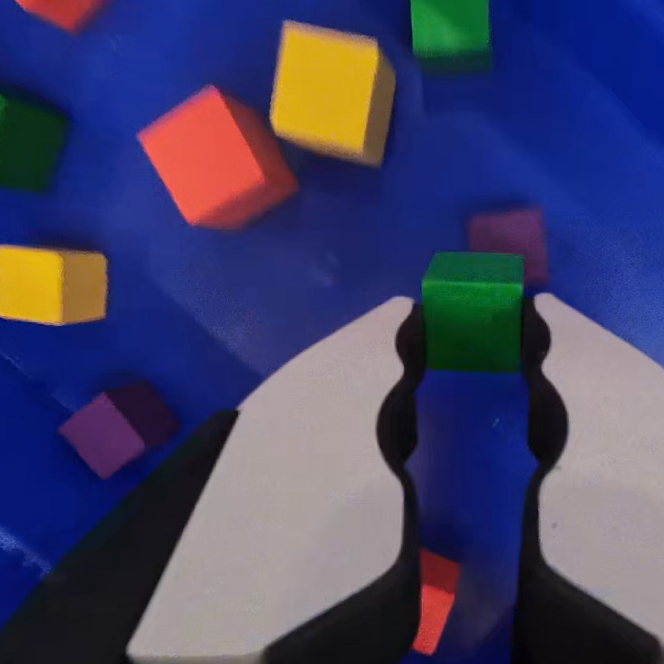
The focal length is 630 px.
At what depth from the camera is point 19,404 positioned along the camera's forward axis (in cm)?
22.1

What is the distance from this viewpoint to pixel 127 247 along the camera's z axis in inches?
8.60

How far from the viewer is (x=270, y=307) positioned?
0.679 feet

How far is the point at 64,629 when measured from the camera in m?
0.072

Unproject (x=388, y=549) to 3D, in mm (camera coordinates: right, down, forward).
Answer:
(7, 25, 72)

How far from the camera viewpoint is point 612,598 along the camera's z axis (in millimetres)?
61

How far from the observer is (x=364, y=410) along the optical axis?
0.095m

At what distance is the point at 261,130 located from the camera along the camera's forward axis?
0.627 feet

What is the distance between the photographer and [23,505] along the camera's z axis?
7.59 inches

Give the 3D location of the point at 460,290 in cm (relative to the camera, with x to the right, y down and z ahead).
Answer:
(2.7, -0.8, 12.4)

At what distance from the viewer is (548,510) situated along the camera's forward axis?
0.073 metres
